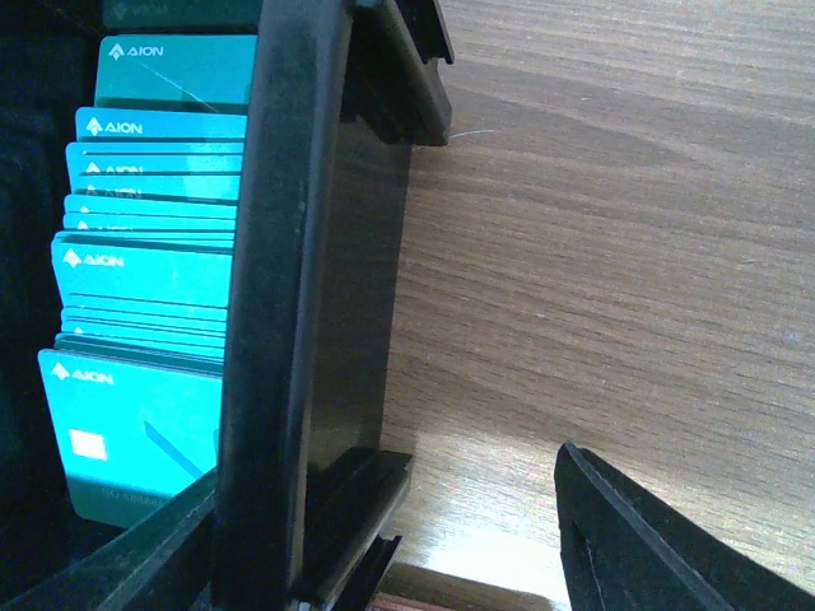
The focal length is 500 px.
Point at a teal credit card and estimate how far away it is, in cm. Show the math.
Pixel: (176, 70)
Edge pixels: (174, 107), (177, 34)
Size in the image = √((177 - 174)² + (107 - 34)²) = 73 px
Physical size ≈ 1.9 cm
Distance = focal length · physical size / size in the image = 500 · 1.9 / 73 = 13.0 cm
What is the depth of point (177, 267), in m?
0.13
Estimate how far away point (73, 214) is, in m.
0.13
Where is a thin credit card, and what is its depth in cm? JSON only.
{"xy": [97, 124], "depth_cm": 13.0}
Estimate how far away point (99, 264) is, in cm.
13.2
